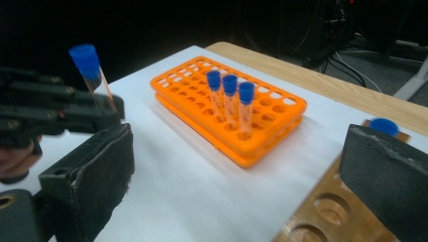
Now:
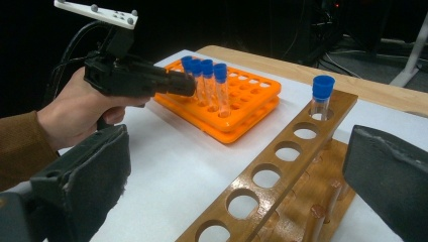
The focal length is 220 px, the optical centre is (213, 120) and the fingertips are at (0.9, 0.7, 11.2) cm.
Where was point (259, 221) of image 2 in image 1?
out of view
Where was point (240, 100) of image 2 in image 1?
[262, 118]
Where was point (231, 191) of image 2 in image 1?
out of view
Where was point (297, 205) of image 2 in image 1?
out of view
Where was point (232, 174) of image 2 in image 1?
[249, 205]
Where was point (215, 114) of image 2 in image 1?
[234, 134]
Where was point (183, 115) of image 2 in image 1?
[194, 126]
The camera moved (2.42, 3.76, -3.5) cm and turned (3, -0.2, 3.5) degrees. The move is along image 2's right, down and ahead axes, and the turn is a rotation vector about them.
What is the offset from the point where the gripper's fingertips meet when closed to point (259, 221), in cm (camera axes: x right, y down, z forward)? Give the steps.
Match in image 1: out of view, so can't triangulate
Depth by eye ~ 14.0 cm
Right of the camera = (x - centre x) * depth / focal length = (259 - 213) * 14.0 / 220 = 2.9 cm
Down from the camera = (y - centre y) * depth / focal length = (221 - 120) * 14.0 / 220 = 6.4 cm
Offset = (right, down, depth) - fingertips = (2.9, 6.4, 14.0) - (0.9, 0.7, 11.2) = (2.0, 5.7, 2.8) cm
Between the fingers? no
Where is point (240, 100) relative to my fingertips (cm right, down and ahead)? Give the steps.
Match in image 1: (262, 118)
Lens distortion: small
Corrected for the turn = (262, 118) rotated by (-3, 0.2, -3.5) degrees = (263, 127)
Disparity in y = 127 - 100 = 27 px
Pixels from centre = 127 - 120 = 7 px
Depth = (focal length * move down - pixels from centre * move ahead) / disparity = (220 * 3.76 - 7 * (-3.5)) / 27 = (827.2 - (-24.5)) / 27 = 851.7 / 27 = 31.5 cm
Right of the camera = (x - centre x) * depth / focal length = (240 - 213) * 31.5 / 220 = 3.9 cm
Down from the camera = (y - centre y) * depth / focal length = (100 - 120) * 31.5 / 220 = -2.9 cm
Offset = (right, down, depth) - fingertips = (3.9, -2.9, 31.5) - (0.9, 0.7, 11.2) = (3.0, -3.6, 20.3) cm
Between the fingers? no
